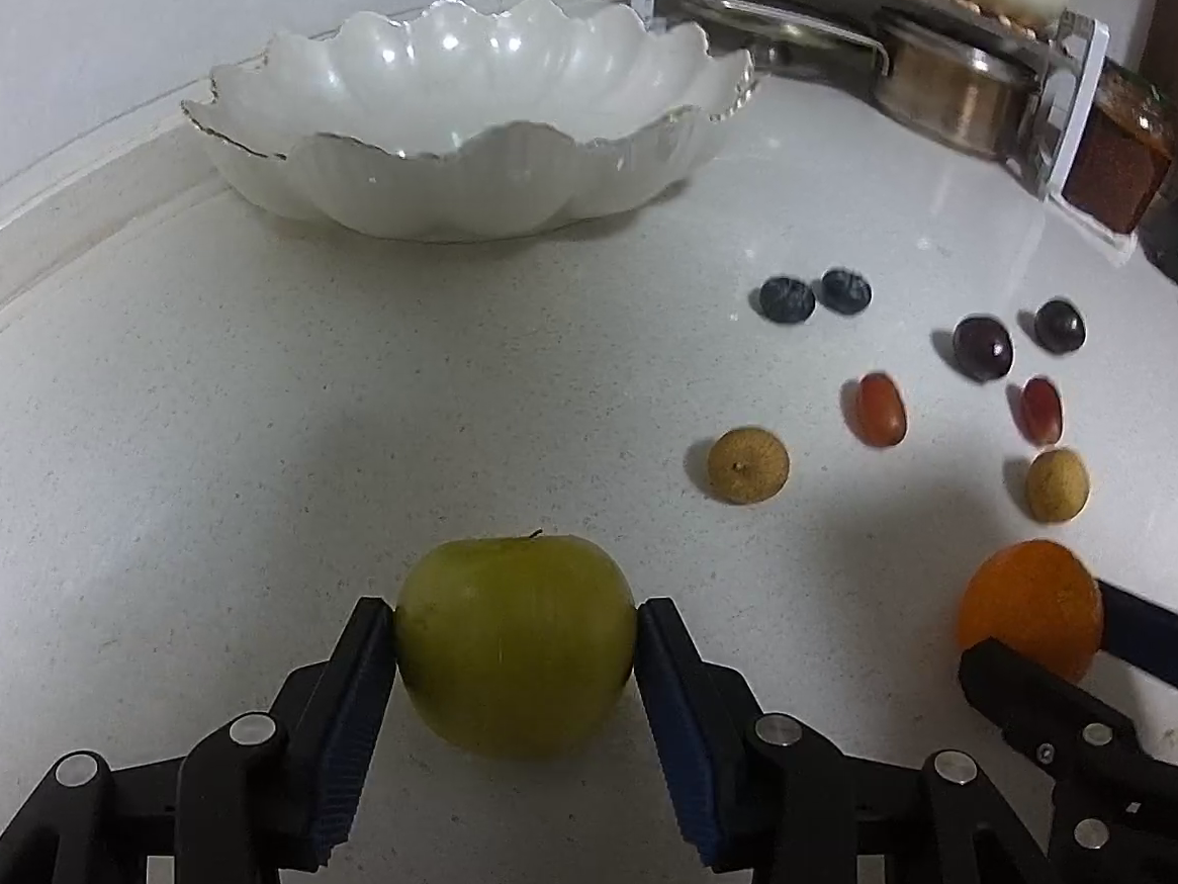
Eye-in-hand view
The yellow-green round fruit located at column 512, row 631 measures 4.3 cm across.
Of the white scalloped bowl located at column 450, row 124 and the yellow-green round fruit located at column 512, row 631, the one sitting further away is the white scalloped bowl.
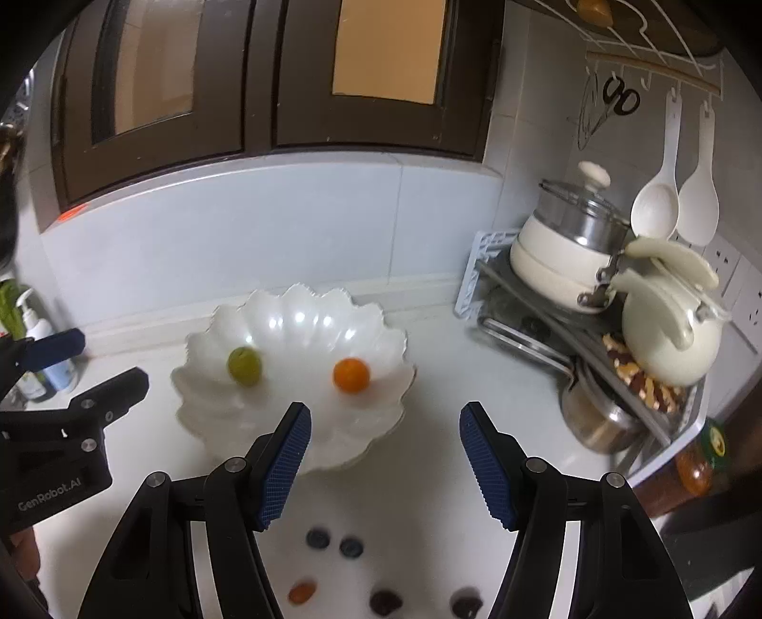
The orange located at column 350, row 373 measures 4.4 cm across.
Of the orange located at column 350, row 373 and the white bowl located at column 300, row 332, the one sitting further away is the white bowl.
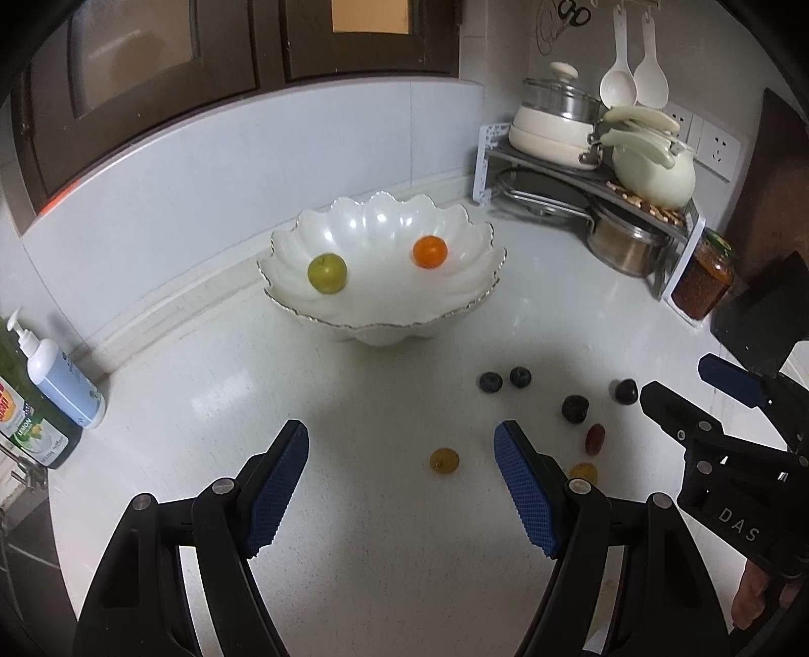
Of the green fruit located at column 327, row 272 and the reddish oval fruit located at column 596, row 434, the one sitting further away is the green fruit.
